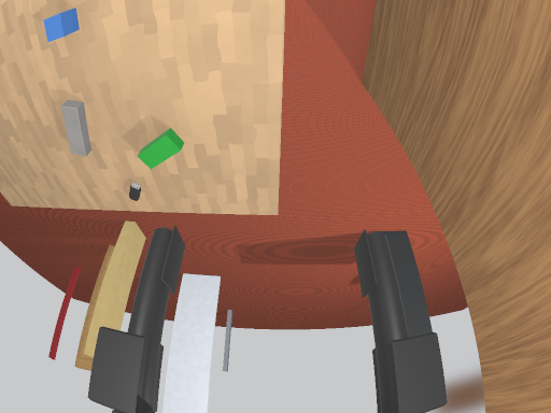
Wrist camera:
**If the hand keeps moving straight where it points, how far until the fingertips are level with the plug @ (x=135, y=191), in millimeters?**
Around 200 mm

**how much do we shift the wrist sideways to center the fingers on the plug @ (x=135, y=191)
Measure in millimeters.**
241 mm left

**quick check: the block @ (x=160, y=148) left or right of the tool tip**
Left

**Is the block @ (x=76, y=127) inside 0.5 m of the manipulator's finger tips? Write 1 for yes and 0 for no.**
1

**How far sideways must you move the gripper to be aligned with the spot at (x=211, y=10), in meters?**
0.062 m left

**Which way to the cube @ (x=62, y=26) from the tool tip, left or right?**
Left

